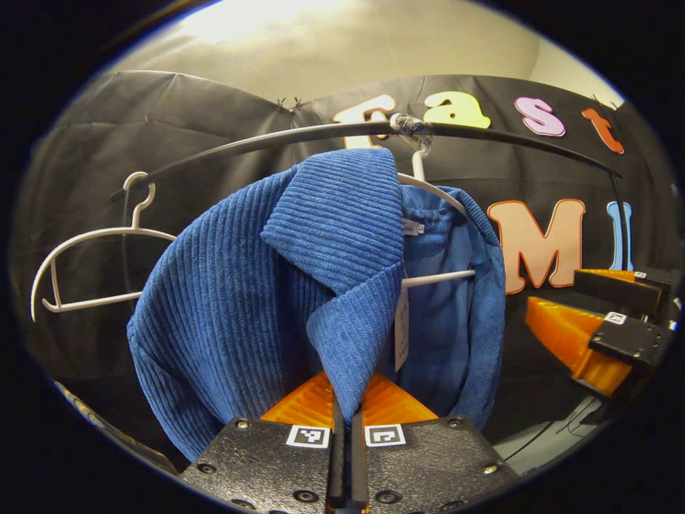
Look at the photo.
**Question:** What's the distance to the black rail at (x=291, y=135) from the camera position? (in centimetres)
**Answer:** ~19.4 centimetres

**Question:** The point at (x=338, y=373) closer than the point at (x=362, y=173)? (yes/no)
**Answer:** yes

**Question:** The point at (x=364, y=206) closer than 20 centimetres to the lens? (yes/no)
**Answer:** yes

